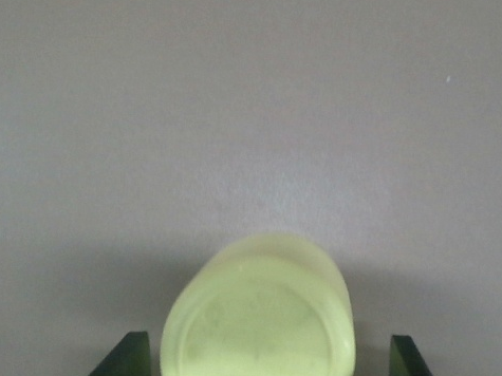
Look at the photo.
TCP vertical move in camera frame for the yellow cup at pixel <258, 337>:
up
